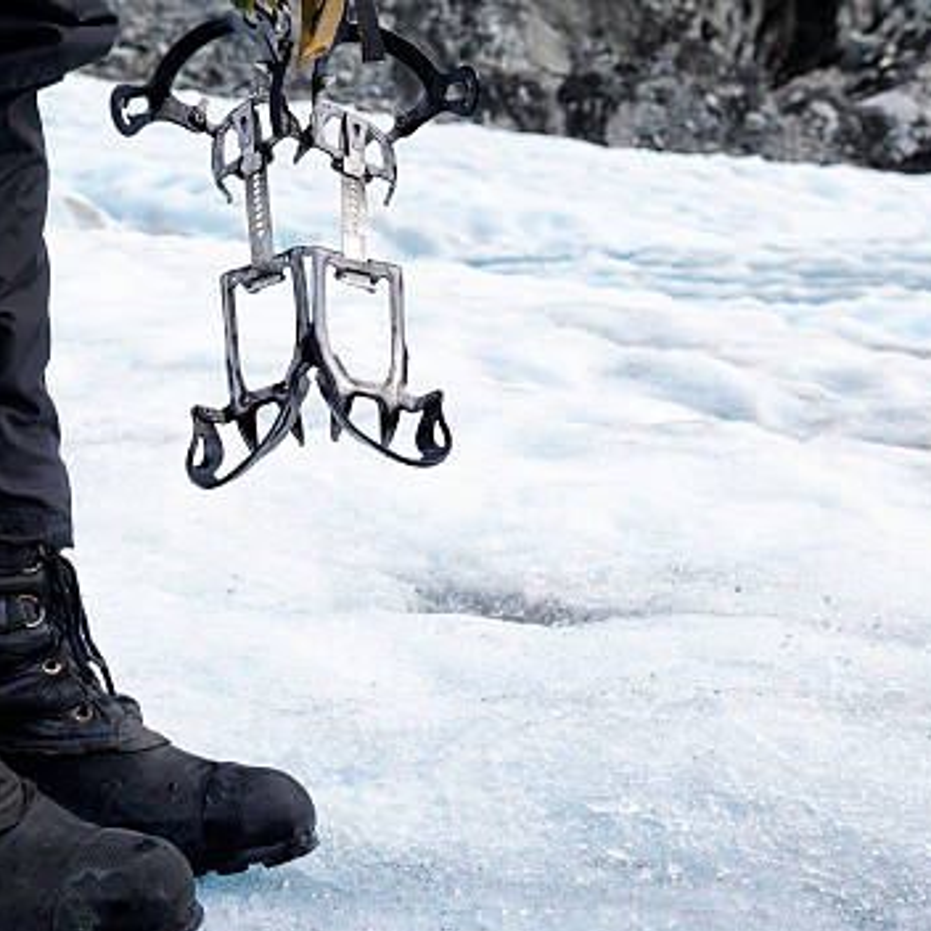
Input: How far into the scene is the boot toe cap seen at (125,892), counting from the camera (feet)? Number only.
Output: 4.0
